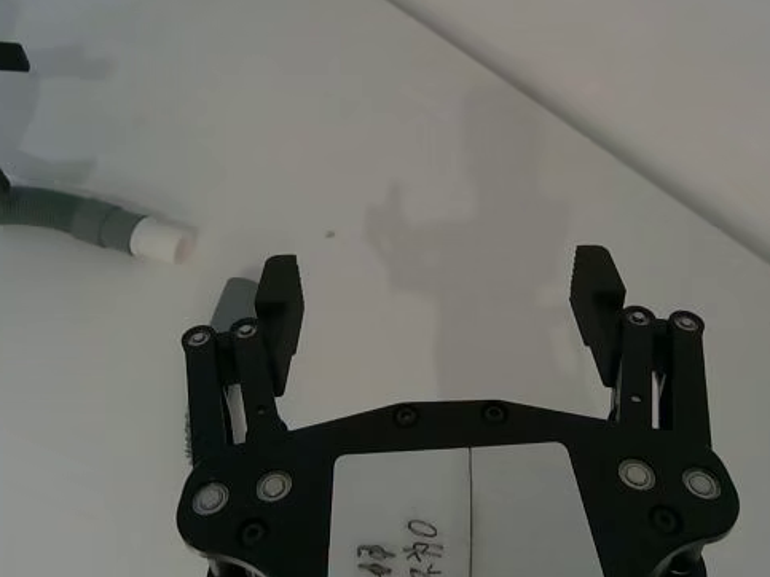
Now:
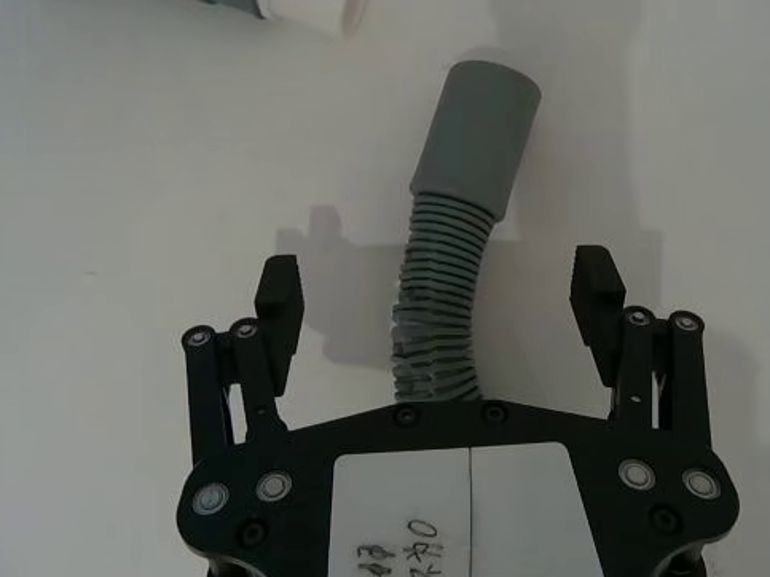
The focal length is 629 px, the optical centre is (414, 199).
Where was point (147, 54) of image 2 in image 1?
[67, 273]
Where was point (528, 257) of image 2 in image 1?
hidden
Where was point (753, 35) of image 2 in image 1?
[379, 262]
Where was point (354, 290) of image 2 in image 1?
[172, 400]
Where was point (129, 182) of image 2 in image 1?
[49, 346]
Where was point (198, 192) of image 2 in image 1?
[89, 350]
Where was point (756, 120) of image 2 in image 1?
[378, 303]
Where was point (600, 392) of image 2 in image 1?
hidden
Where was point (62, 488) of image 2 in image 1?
out of view
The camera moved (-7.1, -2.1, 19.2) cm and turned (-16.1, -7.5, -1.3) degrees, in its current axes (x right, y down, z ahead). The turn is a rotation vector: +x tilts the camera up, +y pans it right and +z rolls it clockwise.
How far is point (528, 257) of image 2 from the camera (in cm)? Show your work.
Same point in image 1: hidden, so can't triangulate
Depth by eye ≈ 18.4 cm
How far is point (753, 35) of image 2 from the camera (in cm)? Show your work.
Same point in image 1: (379, 262)
Lens distortion: small
Without the rotation = (379, 262) rotated by (16.1, 7.5, 1.3) degrees = (463, 84)
Parallax in x = 463 − 753 = -290 px
Pixels from centre = 463 − 414 = 49 px
Depth = (focal length × move right − pixels from centre × move ahead) ÷ parallax = (629 × (-7.1) − 49 × 19.2) ÷ (-290) = (-4465.9 − 940.8) ÷ (-290) = -5406.7 ÷ (-290) = 18.6 cm
